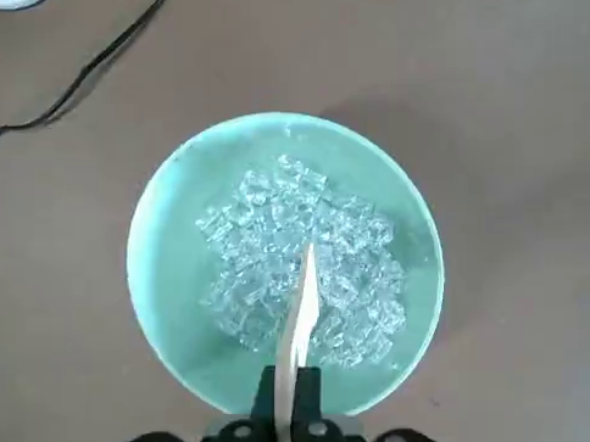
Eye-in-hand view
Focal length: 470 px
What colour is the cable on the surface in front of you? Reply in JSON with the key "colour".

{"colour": "black"}

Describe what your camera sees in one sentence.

A gripper holds a flat, pale wooden utensil over a round mint-green bowl of clear, shiny chunks on a brownish-grey surface, with a black cable at the upper left.

the depth at the spot at <116, 46>, in centimetres?

39.0cm

Quick one: the spot at <79, 303> or the flat light-tan wooden spoon at pixel <294, 323>, which is farther out from the camera?

The spot at <79, 303>

which is nearer, the spot at <504, 88> or the spot at <92, 100>

The spot at <504, 88>

